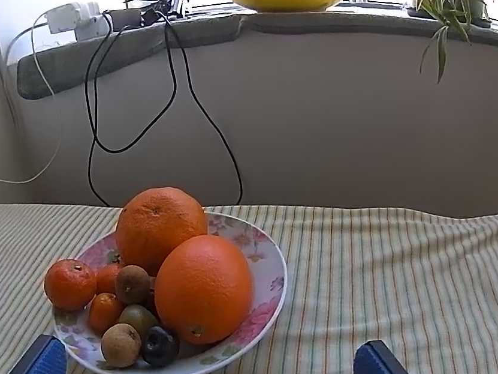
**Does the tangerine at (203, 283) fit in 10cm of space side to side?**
yes

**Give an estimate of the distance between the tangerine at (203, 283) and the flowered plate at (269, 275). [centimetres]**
6.7

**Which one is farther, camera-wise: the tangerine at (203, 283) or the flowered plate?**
flowered plate

